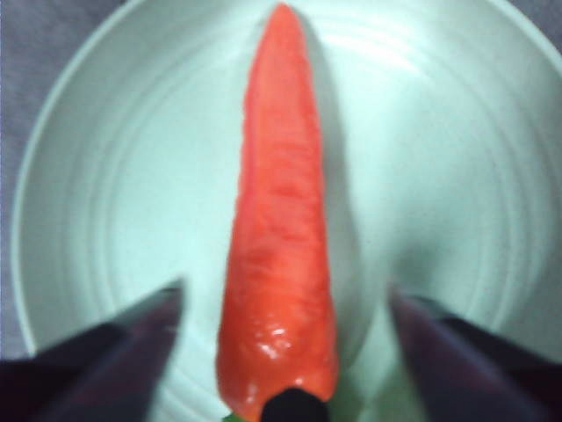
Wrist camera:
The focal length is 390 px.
What does the arm have to do, in the gripper's frame, to bring its fingertips to the plate at [440, 132] (inches)? Number only. Positive means right and up and forward. (2.2, 1.8, 1.2)
What offset, measured in the gripper's frame, separates the fingertips from the carrot at [281, 246] (inches)? Number only. Count right and up and forward as positive. (-0.1, 0.8, -0.3)
